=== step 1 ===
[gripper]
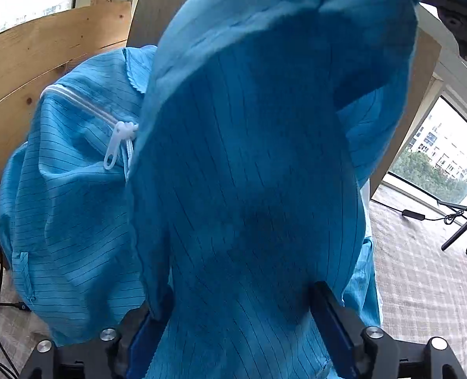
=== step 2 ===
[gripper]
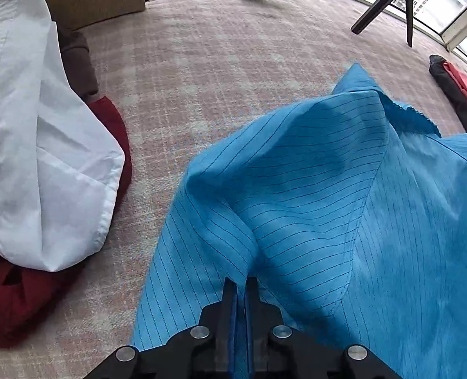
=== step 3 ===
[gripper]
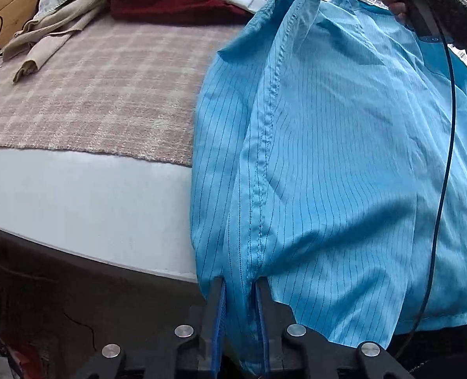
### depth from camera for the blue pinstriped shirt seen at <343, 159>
Approximately 17.4 cm.

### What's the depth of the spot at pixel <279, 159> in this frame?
Approximately 15.9 cm.

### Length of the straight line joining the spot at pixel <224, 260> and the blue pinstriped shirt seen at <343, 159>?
Approximately 12.5 cm.

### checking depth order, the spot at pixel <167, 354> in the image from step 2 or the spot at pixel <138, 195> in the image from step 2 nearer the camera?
The spot at pixel <167, 354> in the image from step 2.

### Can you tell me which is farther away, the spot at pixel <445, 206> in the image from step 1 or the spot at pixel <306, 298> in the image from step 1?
The spot at pixel <445, 206> in the image from step 1.

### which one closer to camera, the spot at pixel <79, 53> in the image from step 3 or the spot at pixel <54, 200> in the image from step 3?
The spot at pixel <54, 200> in the image from step 3.

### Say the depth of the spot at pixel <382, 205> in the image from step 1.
Approximately 50.3 cm.

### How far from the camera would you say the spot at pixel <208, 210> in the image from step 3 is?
Approximately 13.8 cm.

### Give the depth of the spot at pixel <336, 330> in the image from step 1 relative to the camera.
Approximately 6.7 cm.

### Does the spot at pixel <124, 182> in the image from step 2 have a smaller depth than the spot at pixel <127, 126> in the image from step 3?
Yep.

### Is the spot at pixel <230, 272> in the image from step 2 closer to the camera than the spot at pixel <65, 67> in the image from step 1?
Yep.

